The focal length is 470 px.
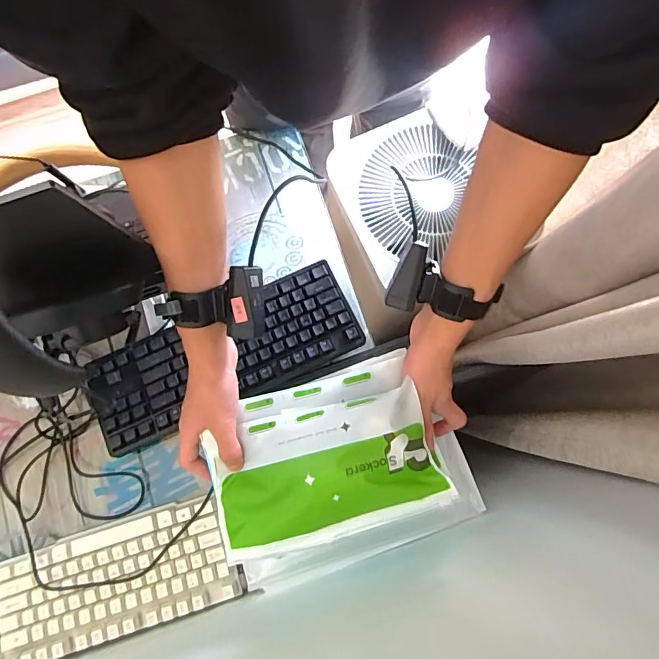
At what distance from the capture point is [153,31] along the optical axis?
29.0cm

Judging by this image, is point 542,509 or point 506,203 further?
point 542,509

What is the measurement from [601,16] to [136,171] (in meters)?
0.344

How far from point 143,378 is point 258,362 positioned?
0.154 m

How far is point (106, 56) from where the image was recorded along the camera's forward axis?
299mm

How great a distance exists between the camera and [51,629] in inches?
22.38

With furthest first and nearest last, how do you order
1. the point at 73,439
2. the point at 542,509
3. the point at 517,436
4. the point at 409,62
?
the point at 517,436
the point at 73,439
the point at 542,509
the point at 409,62

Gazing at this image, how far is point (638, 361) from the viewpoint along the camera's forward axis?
679 millimetres

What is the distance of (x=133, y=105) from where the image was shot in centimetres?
33.0

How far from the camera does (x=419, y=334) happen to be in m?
0.493

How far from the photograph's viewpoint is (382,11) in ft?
1.133

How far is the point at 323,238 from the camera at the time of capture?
68.0 cm

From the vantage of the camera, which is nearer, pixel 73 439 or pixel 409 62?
pixel 409 62

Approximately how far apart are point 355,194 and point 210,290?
32.6 centimetres

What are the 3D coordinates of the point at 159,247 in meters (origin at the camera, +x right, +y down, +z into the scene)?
(-0.157, -0.075, 0.427)

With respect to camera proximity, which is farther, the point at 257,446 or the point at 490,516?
the point at 490,516

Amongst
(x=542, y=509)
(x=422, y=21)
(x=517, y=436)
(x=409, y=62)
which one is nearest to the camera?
(x=422, y=21)

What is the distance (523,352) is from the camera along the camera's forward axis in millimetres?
587

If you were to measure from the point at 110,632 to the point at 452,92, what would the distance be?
845mm

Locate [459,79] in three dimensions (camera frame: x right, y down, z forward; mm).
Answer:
(184, -353, 658)

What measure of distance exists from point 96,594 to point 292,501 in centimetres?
31.6

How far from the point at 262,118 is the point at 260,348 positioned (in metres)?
0.338

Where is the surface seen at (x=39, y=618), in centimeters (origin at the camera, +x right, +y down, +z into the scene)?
(-35.6, 35.5, 57.1)
